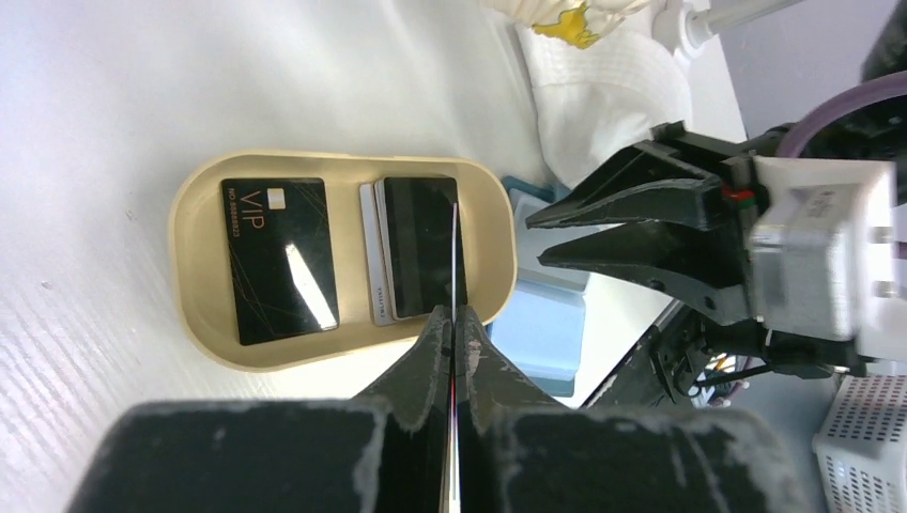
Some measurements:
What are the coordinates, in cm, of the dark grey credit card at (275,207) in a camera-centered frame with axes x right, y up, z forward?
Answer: (-9.8, 2.6, 24.3)
